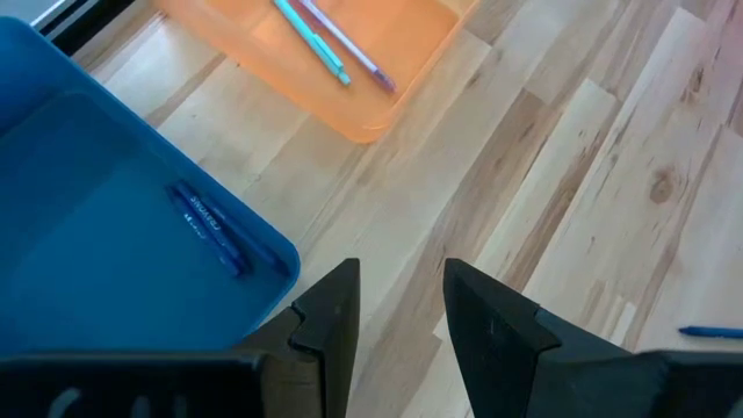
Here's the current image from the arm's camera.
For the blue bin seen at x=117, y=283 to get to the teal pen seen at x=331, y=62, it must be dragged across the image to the right.
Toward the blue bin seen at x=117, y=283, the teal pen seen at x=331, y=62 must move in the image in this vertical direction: down.
